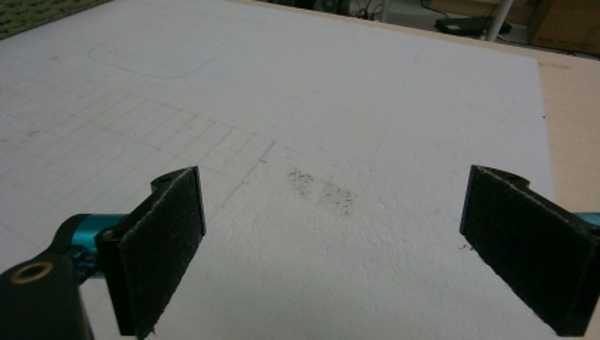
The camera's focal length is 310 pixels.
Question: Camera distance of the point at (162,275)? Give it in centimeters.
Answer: 7.4 cm

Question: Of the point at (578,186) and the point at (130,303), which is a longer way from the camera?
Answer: The point at (578,186)

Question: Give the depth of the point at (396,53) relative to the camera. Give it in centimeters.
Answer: 35.2 cm

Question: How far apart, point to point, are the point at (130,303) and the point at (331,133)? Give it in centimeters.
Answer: 20.4 cm

